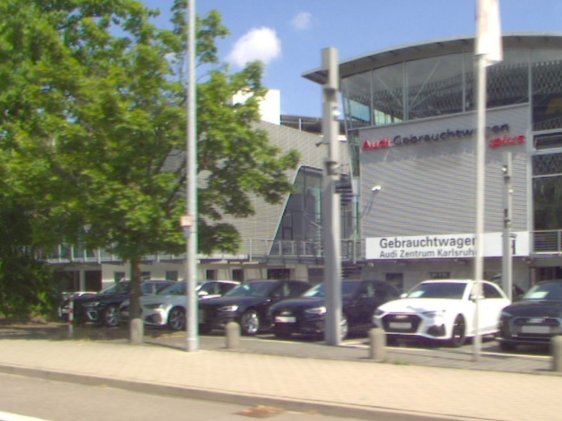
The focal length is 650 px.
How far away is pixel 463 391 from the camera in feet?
24.7

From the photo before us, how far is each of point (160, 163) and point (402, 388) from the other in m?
9.56

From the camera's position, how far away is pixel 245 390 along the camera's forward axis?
8.37 metres

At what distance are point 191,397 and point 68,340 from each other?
22.0 ft

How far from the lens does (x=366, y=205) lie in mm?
32589

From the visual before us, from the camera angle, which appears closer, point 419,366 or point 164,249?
point 419,366

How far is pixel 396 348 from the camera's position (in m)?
12.7

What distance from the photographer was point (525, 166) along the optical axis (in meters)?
27.7

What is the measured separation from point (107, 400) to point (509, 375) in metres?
5.30

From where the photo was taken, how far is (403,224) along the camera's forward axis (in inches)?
1231

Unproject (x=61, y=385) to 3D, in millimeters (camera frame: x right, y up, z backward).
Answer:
(-3216, -2495, -9817)

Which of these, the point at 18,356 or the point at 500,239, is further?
the point at 500,239

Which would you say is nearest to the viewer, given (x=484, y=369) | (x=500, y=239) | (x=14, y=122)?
(x=484, y=369)

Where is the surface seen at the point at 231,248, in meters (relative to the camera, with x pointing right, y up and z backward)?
(-1.11, -0.86, -15.27)

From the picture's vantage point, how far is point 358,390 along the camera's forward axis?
7914 mm

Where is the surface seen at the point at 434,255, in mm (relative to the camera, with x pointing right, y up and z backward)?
(6997, -1902, -28812)

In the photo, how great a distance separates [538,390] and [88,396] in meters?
5.79

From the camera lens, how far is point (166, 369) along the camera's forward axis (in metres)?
10.2

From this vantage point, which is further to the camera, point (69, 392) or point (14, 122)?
point (14, 122)

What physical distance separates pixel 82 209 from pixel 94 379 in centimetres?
452

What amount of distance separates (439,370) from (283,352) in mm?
3402

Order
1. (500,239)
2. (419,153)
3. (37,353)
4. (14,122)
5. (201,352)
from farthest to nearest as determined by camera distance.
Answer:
(419,153)
(500,239)
(14,122)
(37,353)
(201,352)

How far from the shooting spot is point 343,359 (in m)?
10.3
